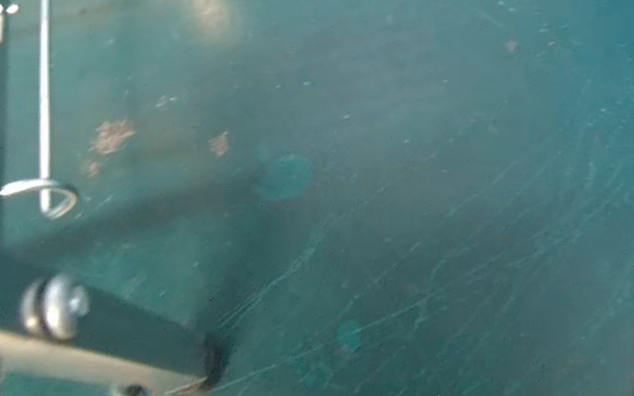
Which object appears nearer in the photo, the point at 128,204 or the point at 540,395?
the point at 540,395

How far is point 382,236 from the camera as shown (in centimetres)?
16.9

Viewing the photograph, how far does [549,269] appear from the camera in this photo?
0.157 meters

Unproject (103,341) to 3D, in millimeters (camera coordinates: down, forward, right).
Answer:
(24, 105, -39)

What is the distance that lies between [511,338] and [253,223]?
0.088 m

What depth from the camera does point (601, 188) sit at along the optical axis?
161 mm

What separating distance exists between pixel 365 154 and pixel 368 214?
2.0 centimetres

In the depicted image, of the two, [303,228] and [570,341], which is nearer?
[570,341]

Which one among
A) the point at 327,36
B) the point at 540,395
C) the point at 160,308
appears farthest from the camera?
the point at 327,36

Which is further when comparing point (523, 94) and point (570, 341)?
point (523, 94)

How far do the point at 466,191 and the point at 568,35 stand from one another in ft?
0.239

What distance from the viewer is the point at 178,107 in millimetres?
196

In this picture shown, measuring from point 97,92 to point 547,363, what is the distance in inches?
7.10

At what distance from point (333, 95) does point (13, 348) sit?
0.412ft

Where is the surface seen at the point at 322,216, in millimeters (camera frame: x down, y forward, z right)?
(5, 174, 3)

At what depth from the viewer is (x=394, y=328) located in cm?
16.0

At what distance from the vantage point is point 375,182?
0.174 metres

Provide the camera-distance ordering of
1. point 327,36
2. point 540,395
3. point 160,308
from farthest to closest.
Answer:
1. point 327,36
2. point 160,308
3. point 540,395

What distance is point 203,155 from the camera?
188 mm

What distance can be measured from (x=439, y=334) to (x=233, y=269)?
68mm

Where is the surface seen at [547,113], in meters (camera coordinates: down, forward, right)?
(-0.028, 0.172, 0.083)

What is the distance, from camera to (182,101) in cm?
19.6

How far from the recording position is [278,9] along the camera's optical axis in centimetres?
20.3
